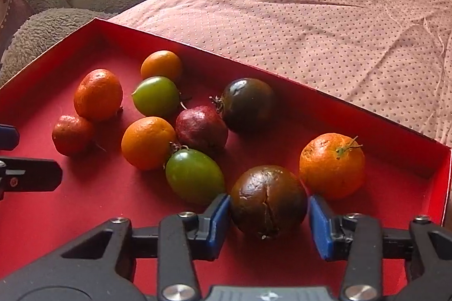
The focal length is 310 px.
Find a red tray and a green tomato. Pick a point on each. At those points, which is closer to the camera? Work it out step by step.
Red tray: at (409, 167), depth ~ 18.5 cm
Green tomato: at (194, 176), depth ~ 15.9 cm
Depths: 15.9 < 18.5
Closer: green tomato
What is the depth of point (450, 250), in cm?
7.2
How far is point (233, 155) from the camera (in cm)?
19.6
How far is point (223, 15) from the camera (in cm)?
31.1
